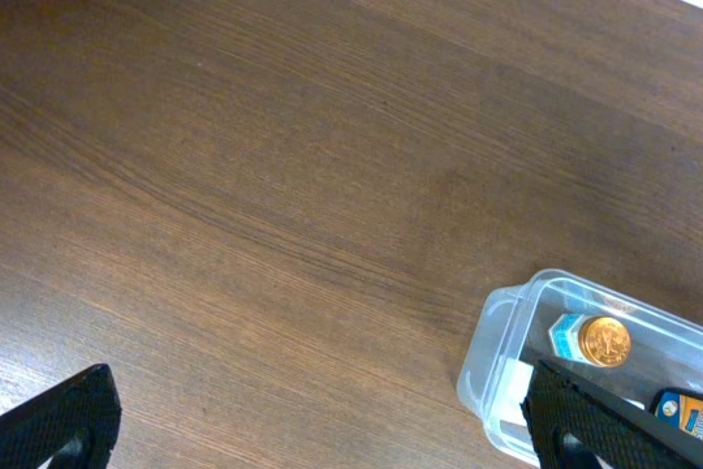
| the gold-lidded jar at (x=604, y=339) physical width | 4.2 cm |
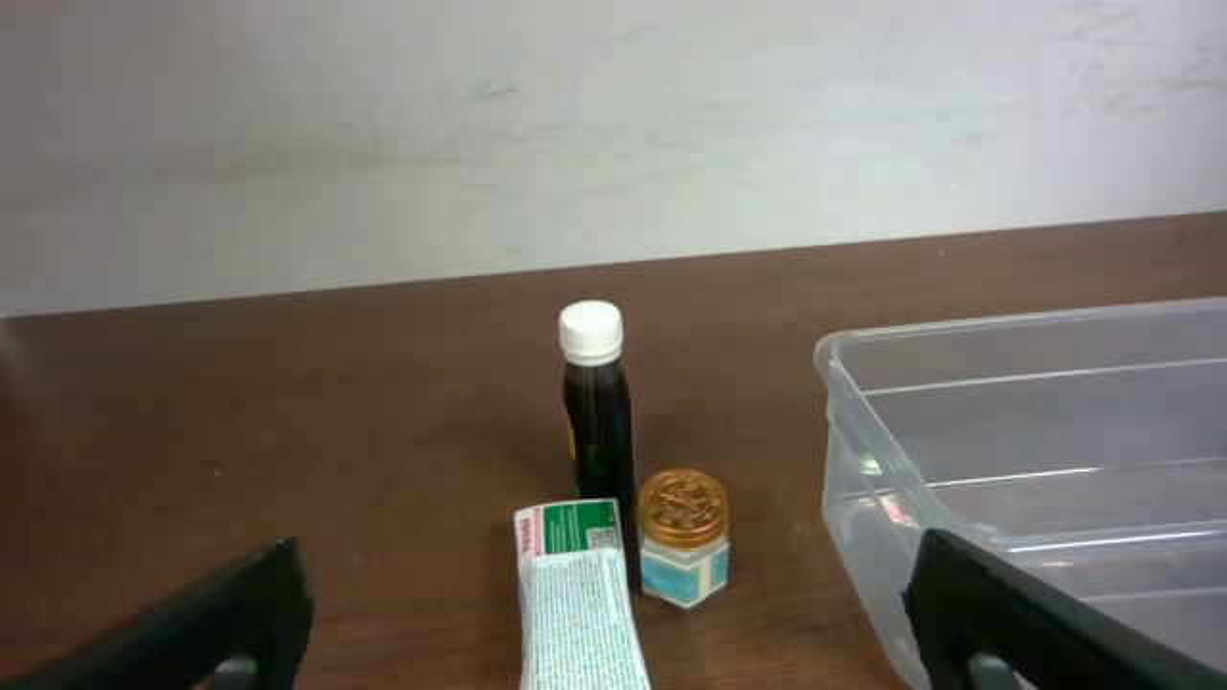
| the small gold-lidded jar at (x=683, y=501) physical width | 3.7 cm |
